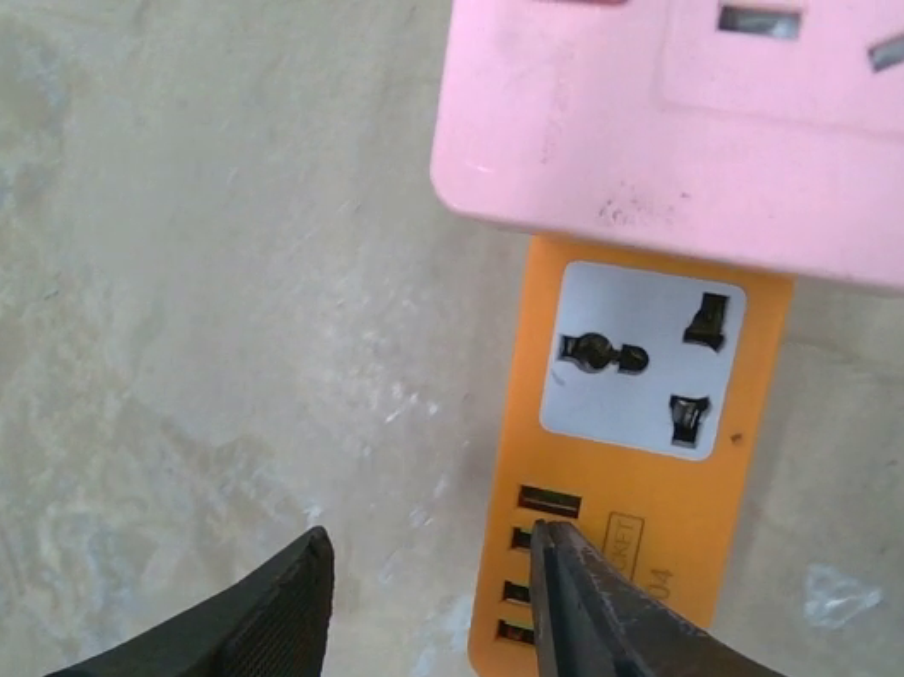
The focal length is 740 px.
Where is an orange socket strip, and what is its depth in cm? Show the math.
Pixel: (649, 502)
Endpoints: (498, 460), (739, 499)
Size in the image = √((739 − 498)² + (499 − 460)²) = 244 px
Actual size ≈ 4.5 cm
Distance from the camera = focal length × actual size / size in the image = 740 × 4.5 / 244 = 13.6 cm
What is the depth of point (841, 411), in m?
0.16
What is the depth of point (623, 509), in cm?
13.9
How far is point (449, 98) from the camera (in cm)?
8.0
